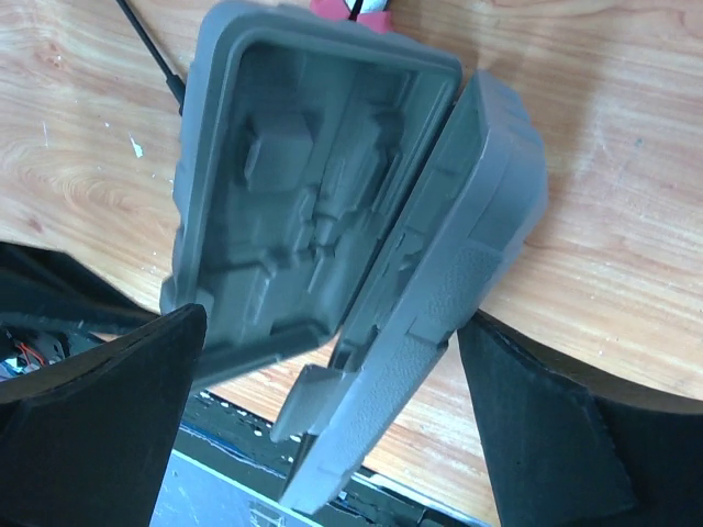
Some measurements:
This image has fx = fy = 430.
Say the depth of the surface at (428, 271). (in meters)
0.12
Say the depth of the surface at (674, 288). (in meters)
0.21
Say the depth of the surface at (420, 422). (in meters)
0.32
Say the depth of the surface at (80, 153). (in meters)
0.33
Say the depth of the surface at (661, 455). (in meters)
0.05
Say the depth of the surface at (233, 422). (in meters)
0.42
